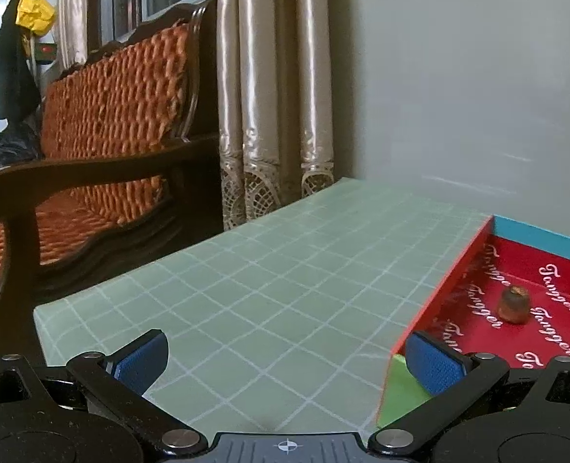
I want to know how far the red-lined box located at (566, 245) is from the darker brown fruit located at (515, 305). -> 0.099 metres
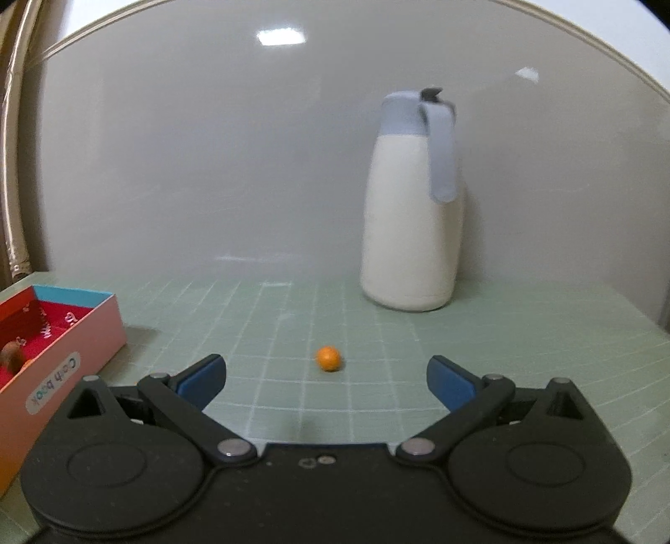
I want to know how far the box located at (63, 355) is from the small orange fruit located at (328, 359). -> 0.233 metres
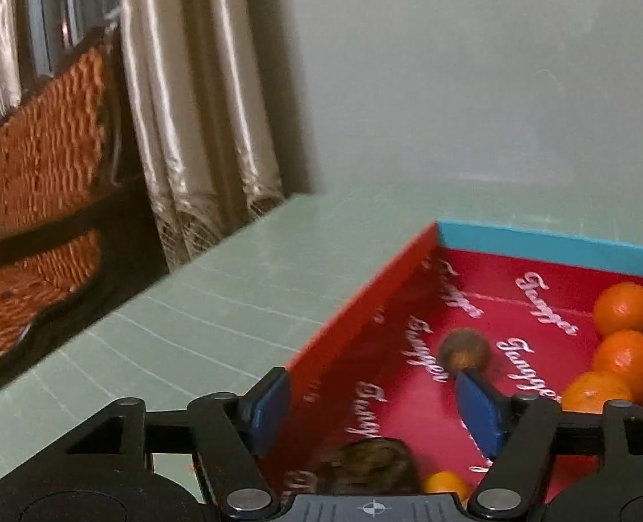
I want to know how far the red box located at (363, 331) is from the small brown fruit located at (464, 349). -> 0.058 metres
